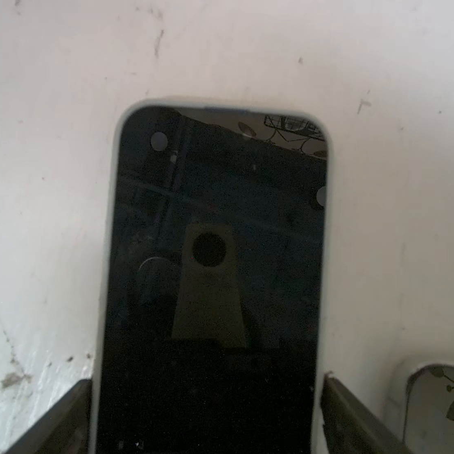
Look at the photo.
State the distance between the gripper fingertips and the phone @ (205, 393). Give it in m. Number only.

0.007

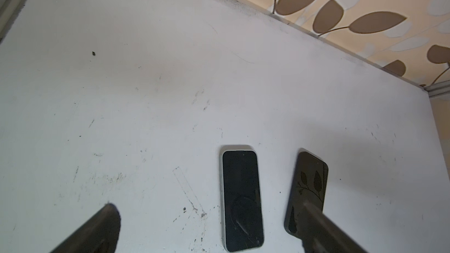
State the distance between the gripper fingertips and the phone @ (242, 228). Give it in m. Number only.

0.253

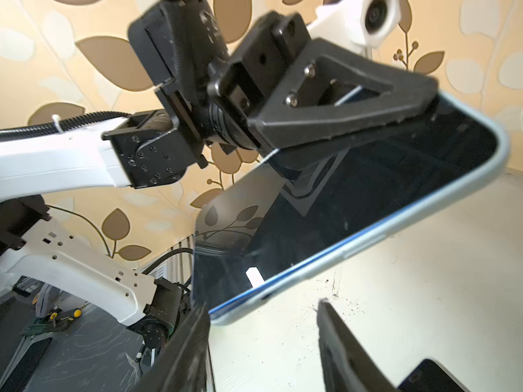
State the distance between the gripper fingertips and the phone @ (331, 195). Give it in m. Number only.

0.059

